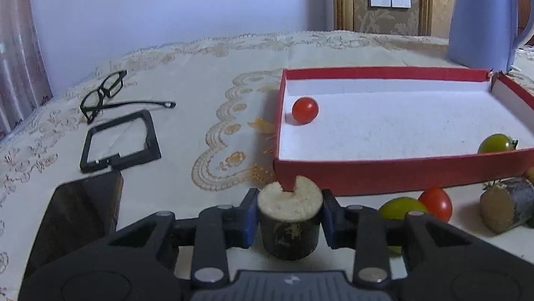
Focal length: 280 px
Question: Find the distance between the phone seen at column 82, row 211 and the blue kettle seen at column 485, row 39. (in mm) Roughly is fine.
Answer: 628

Question: Which is nearer to the camera, would you say: the cherry tomato seen at column 304, row 110 or the blue kettle?
Answer: cherry tomato

Question: Let's figure out how wide the cherry tomato seen at column 304, row 110 is. (in mm) Roughly is fine.
Answer: 28

